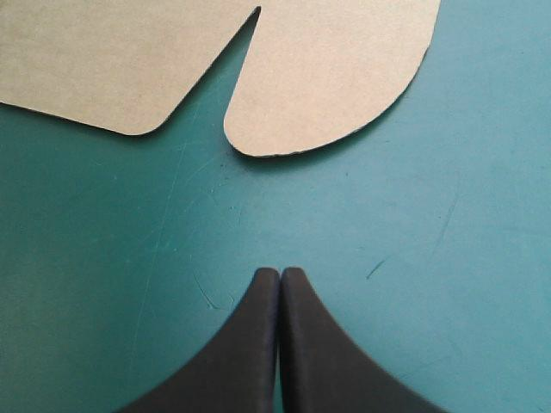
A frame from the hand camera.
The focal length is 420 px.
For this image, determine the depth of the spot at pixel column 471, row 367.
18.4 cm
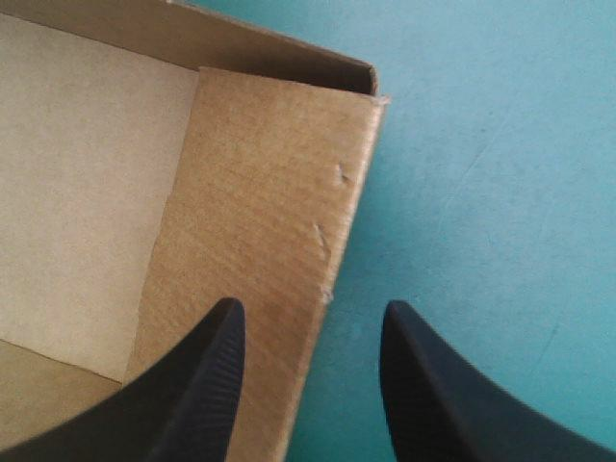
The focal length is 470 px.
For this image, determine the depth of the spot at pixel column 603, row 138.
23.7 cm
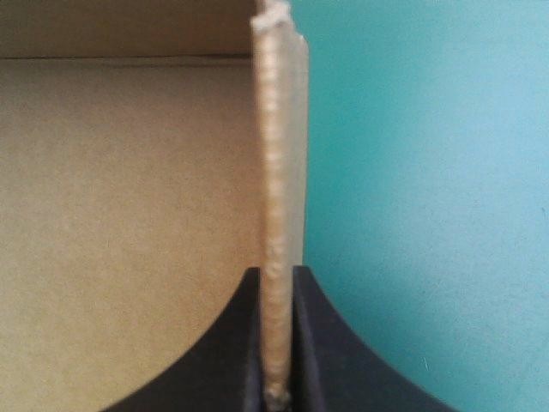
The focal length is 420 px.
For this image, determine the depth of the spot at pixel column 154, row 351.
18.5 cm
